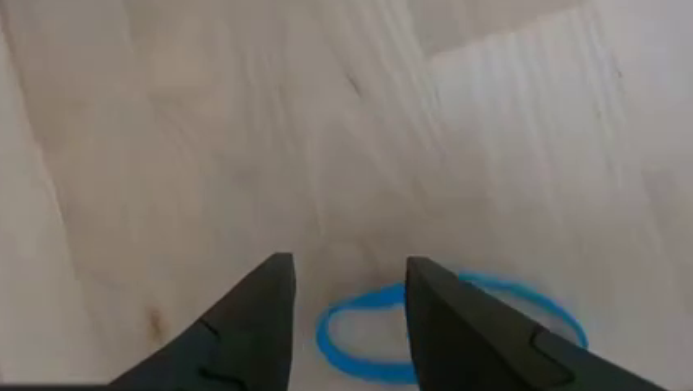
which is nearer, pixel (586, 92) or pixel (44, 214) -> Pretty sure it's pixel (586, 92).
What's the distance between pixel (295, 171) and pixel (586, 92)? -> It comes to 8.9 cm.
How far back from the lens is pixel (161, 83)? -> Approximately 17.7 cm.
how far is it pixel (161, 83) to pixel (379, 52) -> Roughly 7.6 cm.
Distance of pixel (295, 171) from the lens? -> About 17.1 cm from the camera.
distance from camera to pixel (379, 52)? -> Maybe 16.4 cm.
Report the depth value at pixel (293, 168). -> 17.1 cm, roughly.
